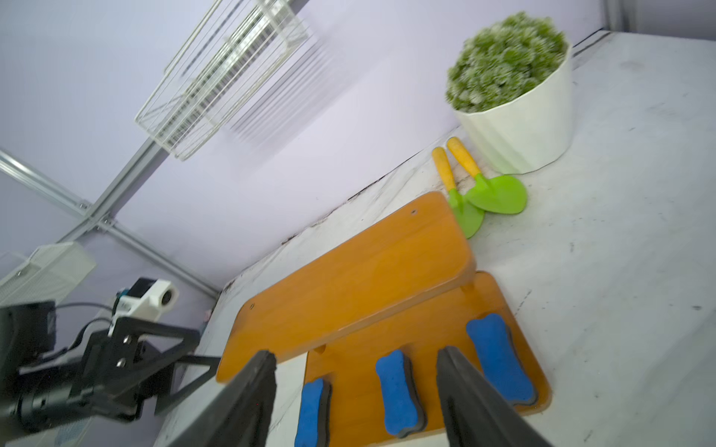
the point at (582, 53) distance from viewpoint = 443mm.
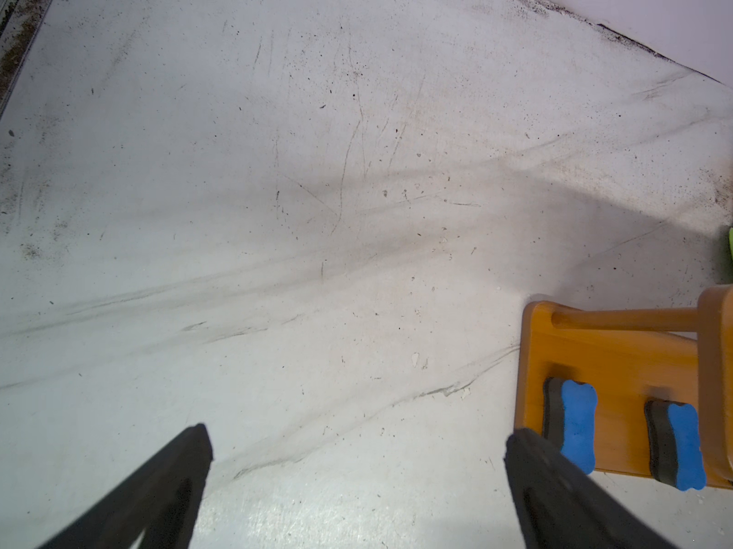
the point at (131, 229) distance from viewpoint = 233mm.
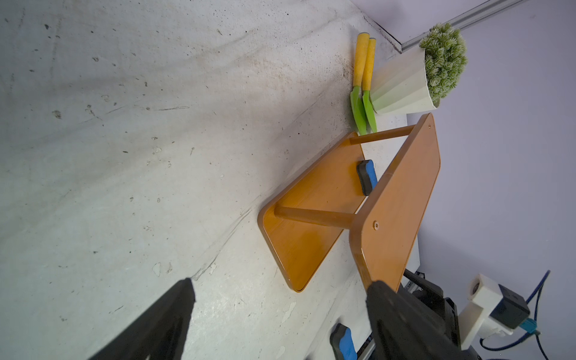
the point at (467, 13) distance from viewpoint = 555mm.
